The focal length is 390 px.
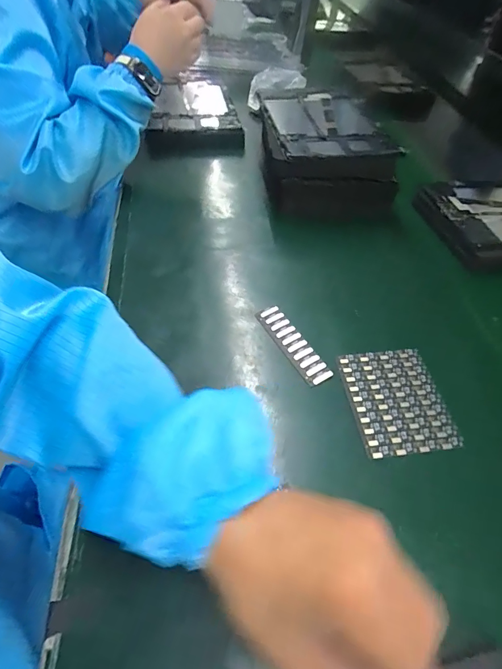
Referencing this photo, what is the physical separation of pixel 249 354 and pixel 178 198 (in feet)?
0.976

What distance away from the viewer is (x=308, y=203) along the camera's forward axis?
19.02 inches

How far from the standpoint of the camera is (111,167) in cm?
49.9

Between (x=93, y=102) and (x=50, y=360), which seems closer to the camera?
(x=50, y=360)

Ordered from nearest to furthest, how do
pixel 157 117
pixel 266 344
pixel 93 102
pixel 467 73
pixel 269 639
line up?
pixel 269 639 < pixel 266 344 < pixel 93 102 < pixel 157 117 < pixel 467 73

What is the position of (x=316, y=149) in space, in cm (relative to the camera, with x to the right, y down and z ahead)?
(7.9, -22.2, 45.7)

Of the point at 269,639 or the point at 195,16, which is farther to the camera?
the point at 195,16

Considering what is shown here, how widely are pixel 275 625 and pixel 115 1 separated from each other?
3.158ft

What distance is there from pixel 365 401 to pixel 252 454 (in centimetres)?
15.7

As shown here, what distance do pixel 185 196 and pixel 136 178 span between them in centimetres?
8.6

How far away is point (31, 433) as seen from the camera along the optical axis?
27.1 cm

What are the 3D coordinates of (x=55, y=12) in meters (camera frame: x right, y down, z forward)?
(-0.228, -0.377, 0.447)

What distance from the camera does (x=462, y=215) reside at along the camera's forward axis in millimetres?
488

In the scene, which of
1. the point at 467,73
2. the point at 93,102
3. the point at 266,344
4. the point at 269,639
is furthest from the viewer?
the point at 467,73

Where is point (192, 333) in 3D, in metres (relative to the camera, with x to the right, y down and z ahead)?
(-0.057, -0.001, 0.378)

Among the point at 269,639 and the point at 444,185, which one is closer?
the point at 269,639

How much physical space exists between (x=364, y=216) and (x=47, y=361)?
39.5 centimetres

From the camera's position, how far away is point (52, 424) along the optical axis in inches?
10.50

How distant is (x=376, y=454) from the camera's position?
1.003 feet

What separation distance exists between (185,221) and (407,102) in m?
0.648

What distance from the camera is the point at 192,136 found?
622mm

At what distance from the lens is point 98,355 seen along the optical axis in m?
0.256

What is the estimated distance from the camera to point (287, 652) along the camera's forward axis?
174 millimetres
